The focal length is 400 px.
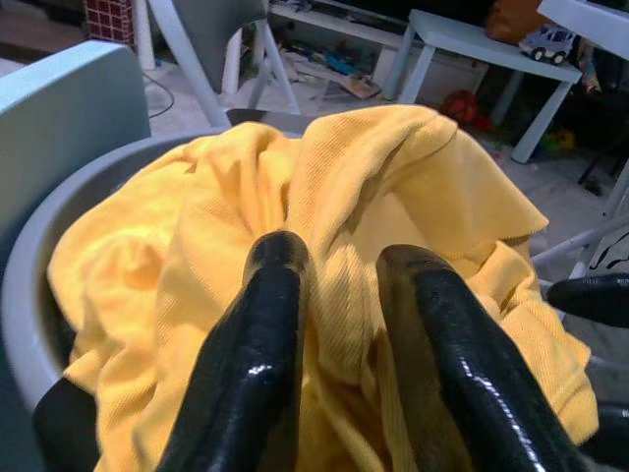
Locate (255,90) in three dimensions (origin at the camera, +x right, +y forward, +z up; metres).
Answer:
(-0.137, 0.899, 0.324)

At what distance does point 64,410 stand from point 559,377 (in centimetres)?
21.2

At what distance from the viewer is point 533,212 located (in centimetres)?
21.2

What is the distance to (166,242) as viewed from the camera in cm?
19.3

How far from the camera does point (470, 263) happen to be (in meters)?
0.205

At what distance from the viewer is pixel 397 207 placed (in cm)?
18.2

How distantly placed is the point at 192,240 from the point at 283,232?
0.083 metres

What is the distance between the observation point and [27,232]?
0.246 metres

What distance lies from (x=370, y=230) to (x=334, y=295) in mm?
64

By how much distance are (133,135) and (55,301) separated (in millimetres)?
222

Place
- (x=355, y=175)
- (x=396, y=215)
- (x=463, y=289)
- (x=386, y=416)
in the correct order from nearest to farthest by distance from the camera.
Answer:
(x=463, y=289) < (x=386, y=416) < (x=355, y=175) < (x=396, y=215)

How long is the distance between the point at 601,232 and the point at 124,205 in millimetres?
965

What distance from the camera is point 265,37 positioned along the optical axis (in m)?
0.842

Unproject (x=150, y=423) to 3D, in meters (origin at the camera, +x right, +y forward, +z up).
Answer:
(-0.056, 0.135, -0.064)

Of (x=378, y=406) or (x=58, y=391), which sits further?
(x=58, y=391)

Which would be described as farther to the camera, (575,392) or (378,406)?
(575,392)

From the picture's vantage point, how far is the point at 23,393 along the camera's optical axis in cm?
19.2

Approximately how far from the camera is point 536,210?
21.3 centimetres

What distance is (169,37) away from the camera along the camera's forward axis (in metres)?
0.426

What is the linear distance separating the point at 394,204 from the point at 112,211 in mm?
180

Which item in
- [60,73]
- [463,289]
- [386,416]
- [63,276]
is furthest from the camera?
[60,73]

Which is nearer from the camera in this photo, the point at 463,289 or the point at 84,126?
the point at 463,289

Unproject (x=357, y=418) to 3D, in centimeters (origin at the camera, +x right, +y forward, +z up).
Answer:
(1.1, 10.2, -4.7)
